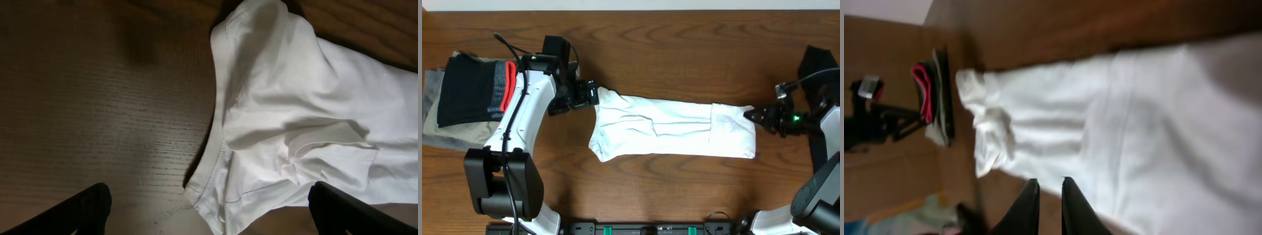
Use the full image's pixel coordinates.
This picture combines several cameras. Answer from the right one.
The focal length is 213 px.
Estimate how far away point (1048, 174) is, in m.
0.292
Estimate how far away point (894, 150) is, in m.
0.931
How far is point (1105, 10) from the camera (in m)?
0.204
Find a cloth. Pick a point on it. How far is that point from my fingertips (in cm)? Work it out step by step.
Where the fingertips would meet: pixel (1050, 194), depth ≈ 9.5 cm
Cloth: pixel (1138, 131), depth ≈ 18.6 cm
Ahead = object depth − fingertip depth = 18.6 − 9.5 = 9.1 cm
Right of the fingertips ≈ 7.7 cm
Down from the fingertips ≈ -2.2 cm
Total distance = √(ahead² + right² + down²) = √(9.1² + 7.7² + (-2.2)²) = 12.1 cm
